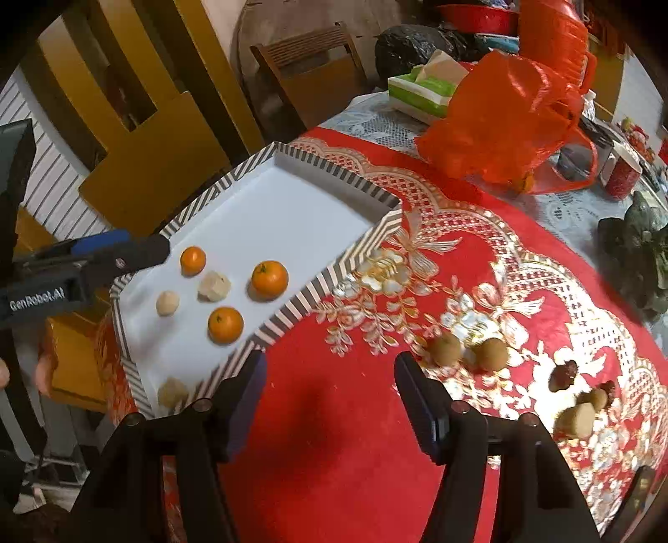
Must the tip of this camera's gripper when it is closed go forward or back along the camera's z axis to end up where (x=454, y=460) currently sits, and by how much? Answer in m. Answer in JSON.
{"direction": "back", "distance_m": 0.077}

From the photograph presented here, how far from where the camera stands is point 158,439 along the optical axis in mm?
60

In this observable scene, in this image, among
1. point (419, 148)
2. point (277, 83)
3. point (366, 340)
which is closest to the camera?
point (366, 340)

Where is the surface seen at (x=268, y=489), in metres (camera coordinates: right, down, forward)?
(-0.051, 0.169, 0.161)

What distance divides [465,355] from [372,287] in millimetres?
102

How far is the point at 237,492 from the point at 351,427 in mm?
124

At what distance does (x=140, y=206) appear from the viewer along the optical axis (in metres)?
0.523

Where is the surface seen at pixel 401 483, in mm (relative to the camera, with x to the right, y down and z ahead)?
(54, 149, 147)

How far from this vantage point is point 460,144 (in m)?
0.233

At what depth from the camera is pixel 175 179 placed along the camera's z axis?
1.831 ft

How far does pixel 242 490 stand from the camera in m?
0.162

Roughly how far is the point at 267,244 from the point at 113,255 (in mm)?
186

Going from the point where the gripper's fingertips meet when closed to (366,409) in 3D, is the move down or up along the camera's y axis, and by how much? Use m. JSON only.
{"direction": "down", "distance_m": 0.058}

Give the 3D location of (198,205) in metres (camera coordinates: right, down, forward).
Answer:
(-0.178, -0.111, 0.303)

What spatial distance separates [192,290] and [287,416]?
7.14 inches

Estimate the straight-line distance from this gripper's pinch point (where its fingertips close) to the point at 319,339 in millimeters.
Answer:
87

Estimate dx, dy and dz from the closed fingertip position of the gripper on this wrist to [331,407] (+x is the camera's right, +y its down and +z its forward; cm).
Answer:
(0.0, 5.8, 5.8)

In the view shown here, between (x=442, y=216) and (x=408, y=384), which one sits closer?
(x=408, y=384)

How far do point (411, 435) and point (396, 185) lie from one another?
10.23 inches

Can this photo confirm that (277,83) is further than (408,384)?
Yes

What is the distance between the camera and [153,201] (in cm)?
54.3

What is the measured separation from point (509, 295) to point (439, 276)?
2.84 inches

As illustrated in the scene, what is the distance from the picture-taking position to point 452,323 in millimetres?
197

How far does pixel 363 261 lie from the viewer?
24.2 centimetres

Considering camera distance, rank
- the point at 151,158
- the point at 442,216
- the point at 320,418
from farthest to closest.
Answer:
the point at 151,158 → the point at 442,216 → the point at 320,418

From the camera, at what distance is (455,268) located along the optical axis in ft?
0.716

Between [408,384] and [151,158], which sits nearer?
[408,384]
